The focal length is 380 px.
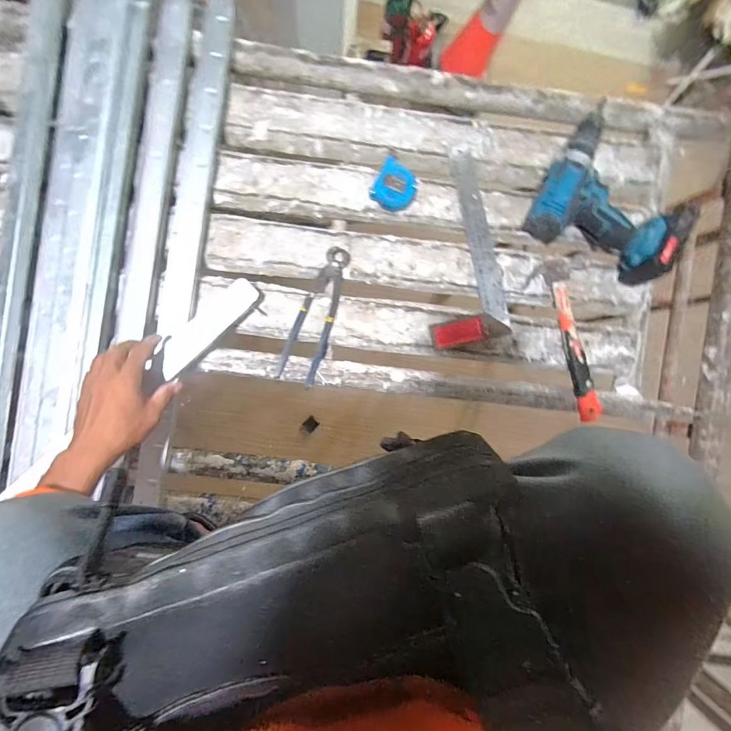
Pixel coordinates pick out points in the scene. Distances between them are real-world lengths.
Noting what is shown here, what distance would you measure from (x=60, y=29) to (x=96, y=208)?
0.826 ft

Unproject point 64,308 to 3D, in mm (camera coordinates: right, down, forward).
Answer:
(-413, -78, 513)

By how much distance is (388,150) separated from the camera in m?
0.598

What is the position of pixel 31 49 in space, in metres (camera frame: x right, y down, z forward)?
(-0.447, -0.420, 0.507)

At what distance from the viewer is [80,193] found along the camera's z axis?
507 mm

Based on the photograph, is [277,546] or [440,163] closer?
[277,546]

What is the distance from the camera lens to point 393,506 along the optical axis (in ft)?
0.564

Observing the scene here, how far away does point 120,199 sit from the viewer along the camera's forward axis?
1.785ft

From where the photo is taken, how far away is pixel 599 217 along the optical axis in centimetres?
56.9

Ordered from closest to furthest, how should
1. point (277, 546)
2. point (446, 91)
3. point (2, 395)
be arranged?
point (277, 546)
point (2, 395)
point (446, 91)

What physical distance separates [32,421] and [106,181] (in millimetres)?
353

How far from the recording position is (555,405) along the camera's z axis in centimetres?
61.4

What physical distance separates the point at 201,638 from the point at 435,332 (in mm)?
499

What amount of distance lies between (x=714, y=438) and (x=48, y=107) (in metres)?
1.120

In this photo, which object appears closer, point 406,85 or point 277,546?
point 277,546

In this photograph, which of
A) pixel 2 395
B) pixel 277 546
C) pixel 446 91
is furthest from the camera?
pixel 446 91

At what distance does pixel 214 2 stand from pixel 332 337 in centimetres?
49.5

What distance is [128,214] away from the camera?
0.555m

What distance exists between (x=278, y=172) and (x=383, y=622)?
597 millimetres

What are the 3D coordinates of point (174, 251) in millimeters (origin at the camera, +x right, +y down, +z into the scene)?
(-278, -165, 551)

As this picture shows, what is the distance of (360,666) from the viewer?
168 mm

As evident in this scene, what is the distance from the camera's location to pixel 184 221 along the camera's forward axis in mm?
546

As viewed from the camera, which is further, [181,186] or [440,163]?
[440,163]
